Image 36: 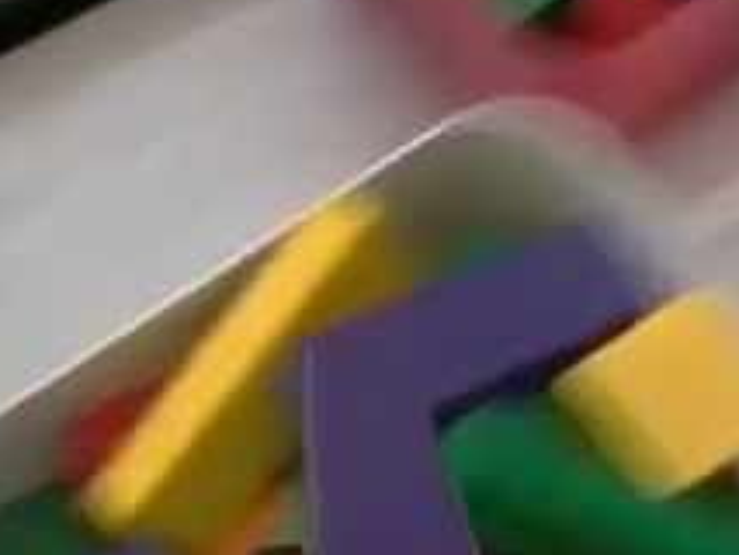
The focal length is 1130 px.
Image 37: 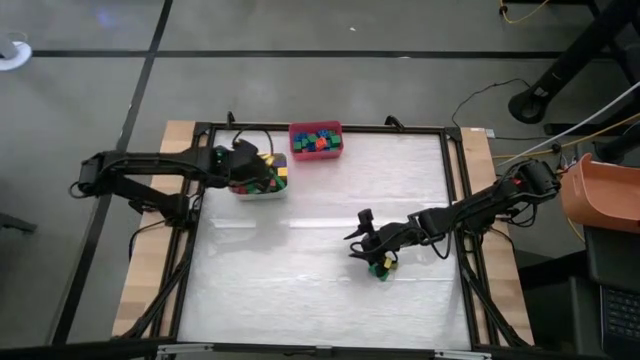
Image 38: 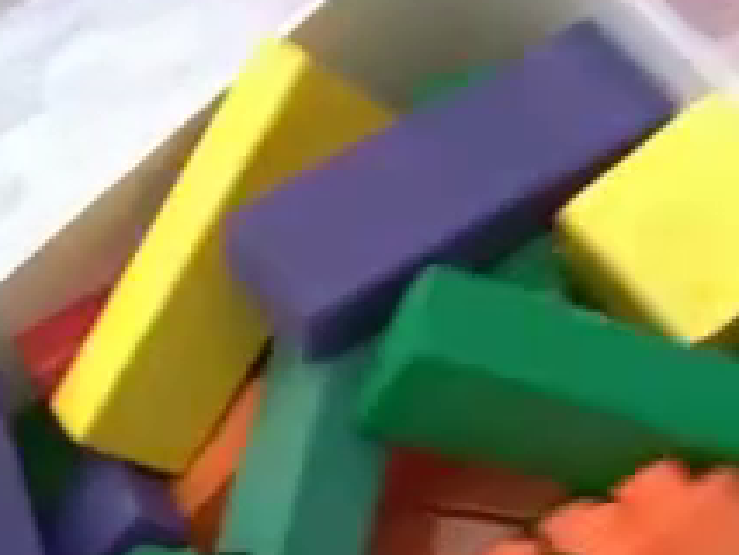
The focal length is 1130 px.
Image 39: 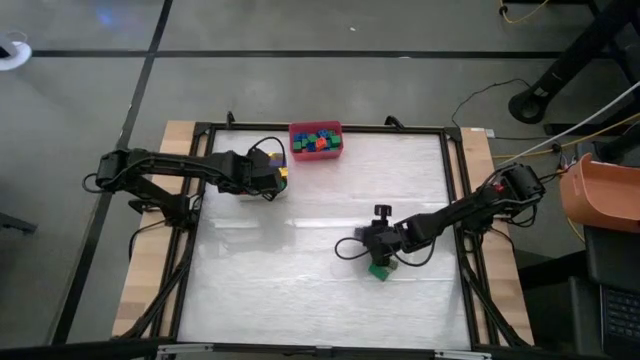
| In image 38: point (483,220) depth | 18.2 cm. |
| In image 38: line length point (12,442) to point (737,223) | 12.5 cm. |
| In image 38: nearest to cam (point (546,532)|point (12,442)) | Point (546,532). |
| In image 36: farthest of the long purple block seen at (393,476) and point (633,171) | Point (633,171). |
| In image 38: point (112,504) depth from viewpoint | 19.4 cm. |
